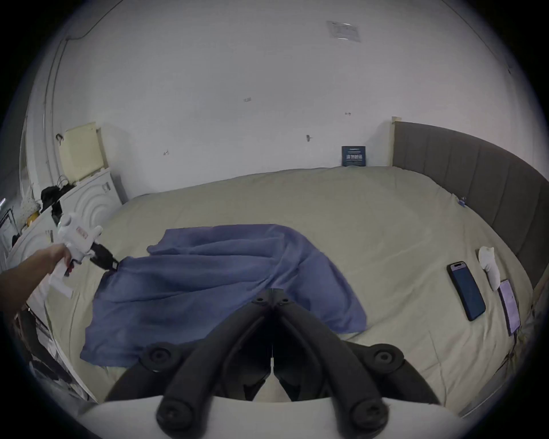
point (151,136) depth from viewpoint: 33 in
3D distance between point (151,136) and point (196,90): 18 in
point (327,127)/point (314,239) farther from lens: point (327,127)
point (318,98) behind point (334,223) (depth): 14 in
